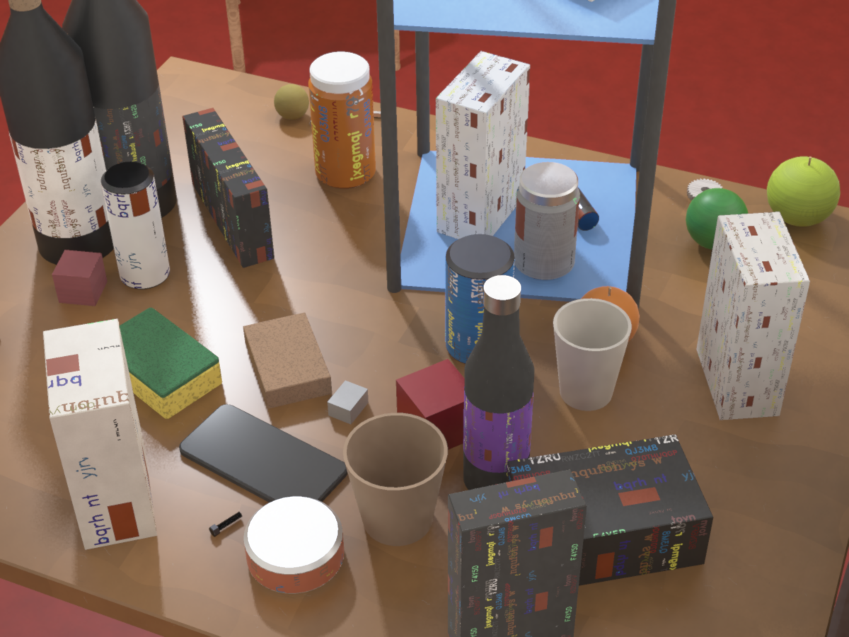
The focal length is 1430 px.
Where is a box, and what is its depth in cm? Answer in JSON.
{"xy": [229, 187], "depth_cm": 148.5}
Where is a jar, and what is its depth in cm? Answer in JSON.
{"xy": [342, 119], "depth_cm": 156.9}
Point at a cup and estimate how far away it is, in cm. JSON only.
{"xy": [588, 366], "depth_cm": 132.2}
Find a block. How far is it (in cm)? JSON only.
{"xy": [347, 402], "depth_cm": 135.9}
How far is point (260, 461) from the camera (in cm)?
131.9
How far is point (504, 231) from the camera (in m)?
1.571
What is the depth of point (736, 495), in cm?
129.3
